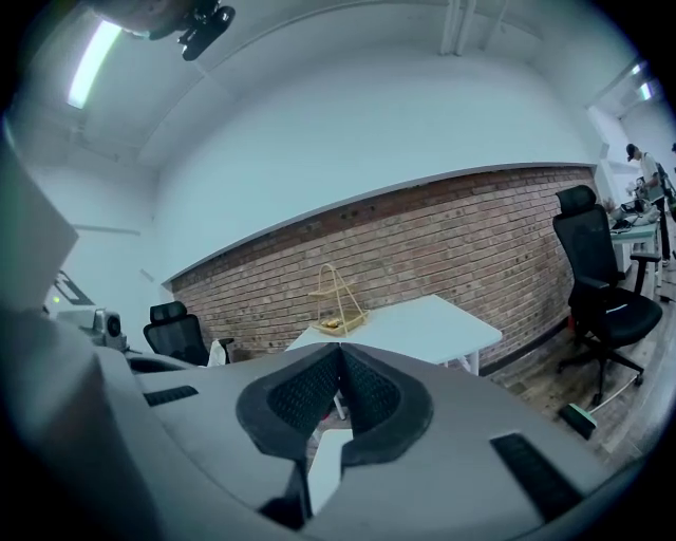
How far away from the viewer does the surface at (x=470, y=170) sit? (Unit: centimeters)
73.8 centimeters

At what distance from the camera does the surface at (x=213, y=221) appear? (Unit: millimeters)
1109 millimeters

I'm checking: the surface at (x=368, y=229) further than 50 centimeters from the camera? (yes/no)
Yes

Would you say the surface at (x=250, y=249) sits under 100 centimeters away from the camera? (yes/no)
No

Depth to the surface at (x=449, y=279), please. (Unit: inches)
34.7 inches

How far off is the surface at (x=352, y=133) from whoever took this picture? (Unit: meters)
0.857 meters

